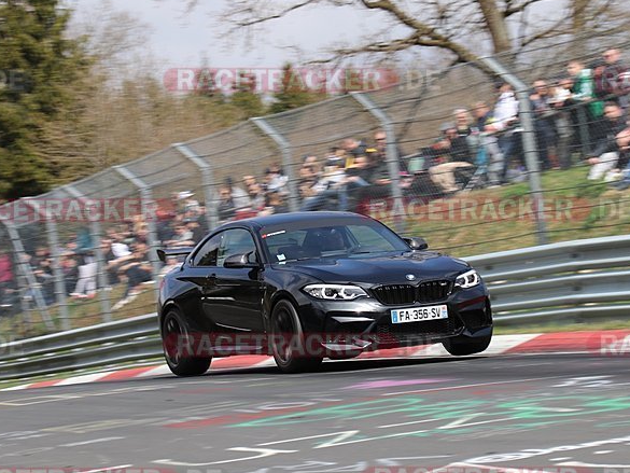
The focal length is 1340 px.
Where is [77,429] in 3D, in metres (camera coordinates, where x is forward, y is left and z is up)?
(8.59, 1.53, -1.24)

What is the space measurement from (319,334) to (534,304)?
10.7ft

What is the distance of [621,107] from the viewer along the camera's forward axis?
40.5 feet

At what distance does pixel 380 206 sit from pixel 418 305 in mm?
4005

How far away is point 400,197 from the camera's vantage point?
47.6 feet

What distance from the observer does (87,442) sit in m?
7.78

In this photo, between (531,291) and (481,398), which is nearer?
(481,398)

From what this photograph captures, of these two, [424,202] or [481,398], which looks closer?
[481,398]

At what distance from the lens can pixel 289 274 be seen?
37.2 feet

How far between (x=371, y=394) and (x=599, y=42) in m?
5.40

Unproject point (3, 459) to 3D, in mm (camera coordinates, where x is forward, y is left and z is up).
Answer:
(7315, 1699, -1217)

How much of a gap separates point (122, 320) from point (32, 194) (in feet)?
86.6

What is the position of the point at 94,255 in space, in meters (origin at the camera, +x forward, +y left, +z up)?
(18.97, 3.12, -0.27)

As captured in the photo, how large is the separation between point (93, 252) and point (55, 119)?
84.0 ft

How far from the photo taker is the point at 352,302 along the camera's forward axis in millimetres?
10731

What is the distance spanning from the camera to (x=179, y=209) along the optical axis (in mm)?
17544

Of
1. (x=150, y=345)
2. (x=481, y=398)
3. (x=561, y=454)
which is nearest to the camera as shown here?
(x=561, y=454)

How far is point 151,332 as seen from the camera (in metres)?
16.9

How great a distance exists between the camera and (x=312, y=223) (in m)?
12.2

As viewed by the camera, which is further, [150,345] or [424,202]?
[150,345]

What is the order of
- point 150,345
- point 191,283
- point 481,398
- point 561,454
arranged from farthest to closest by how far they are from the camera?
1. point 150,345
2. point 191,283
3. point 481,398
4. point 561,454

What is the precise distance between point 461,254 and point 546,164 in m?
1.99

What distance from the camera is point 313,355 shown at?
11.0m
